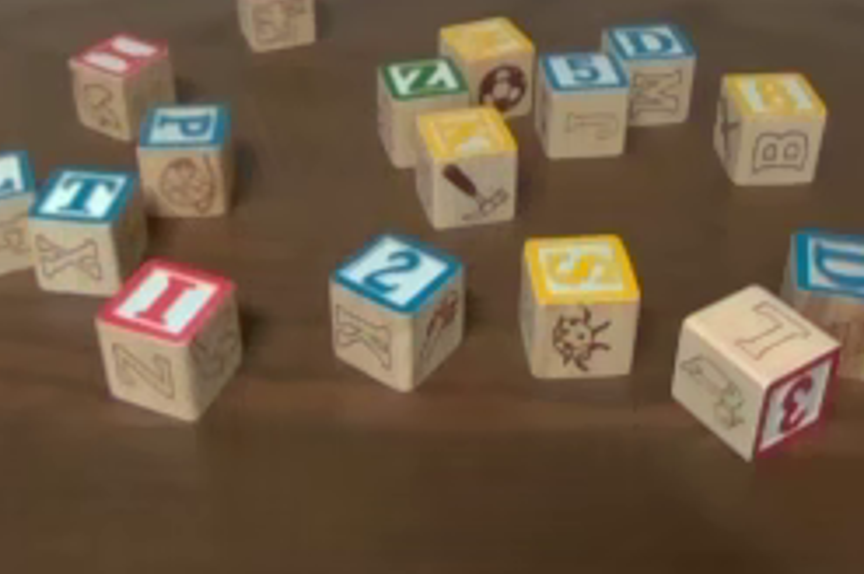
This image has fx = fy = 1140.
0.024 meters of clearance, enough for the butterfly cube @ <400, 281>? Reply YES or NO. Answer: NO
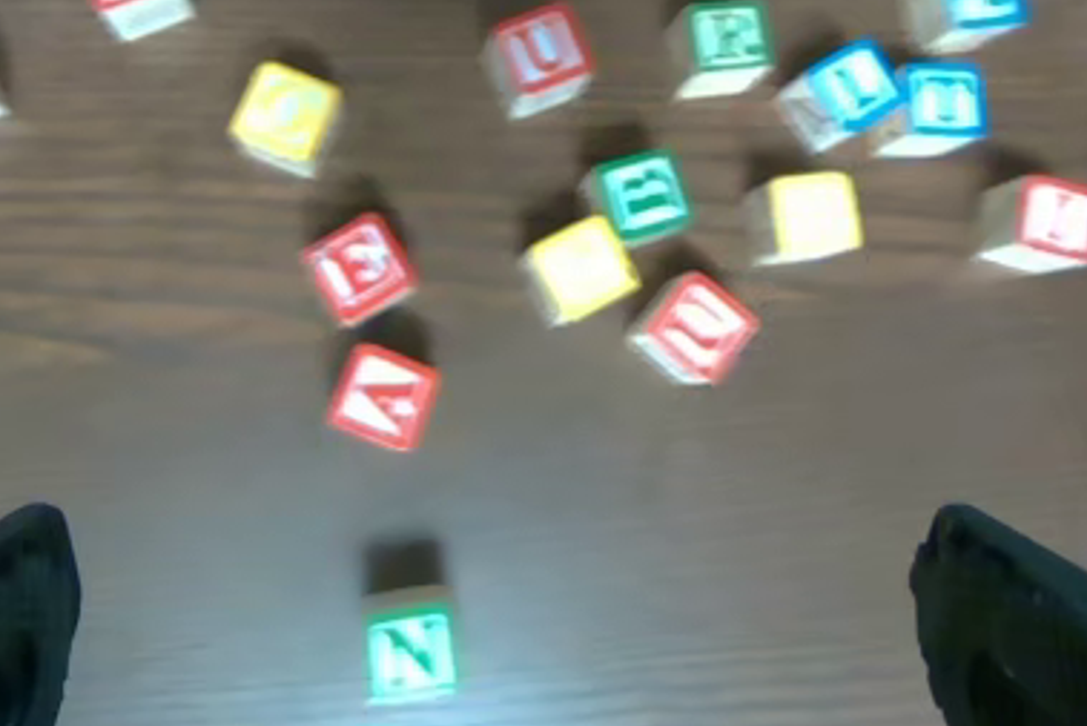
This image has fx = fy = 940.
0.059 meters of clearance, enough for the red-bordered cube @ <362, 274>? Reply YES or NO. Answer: YES
